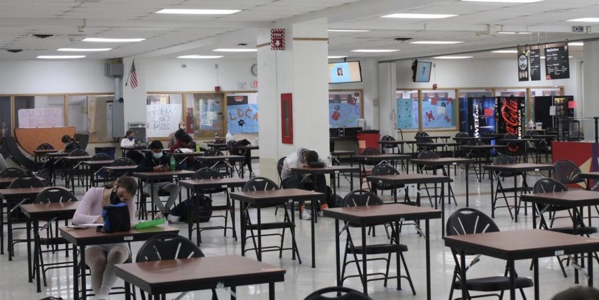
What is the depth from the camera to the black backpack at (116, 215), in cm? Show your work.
Edge pixels: (117, 203), (117, 232)
True size parallel to the image plane ≈ 21.3 cm
Size in the image = 232 − 203 = 29 px
Focal length ≈ 790 px
Distance from the camera = focal length × true size / size in the image = 790 × 21.3 / 29 = 580.2 cm
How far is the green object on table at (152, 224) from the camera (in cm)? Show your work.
Edge pixels: (133, 226), (165, 221)
True size parallel to the image plane ≈ 24.4 cm
Size in the image = √((165 − 133)² + (226 − 221)²) = 32 px
Distance from the camera = focal length × true size / size in the image = 790 × 24.4 / 32 = 602.4 cm
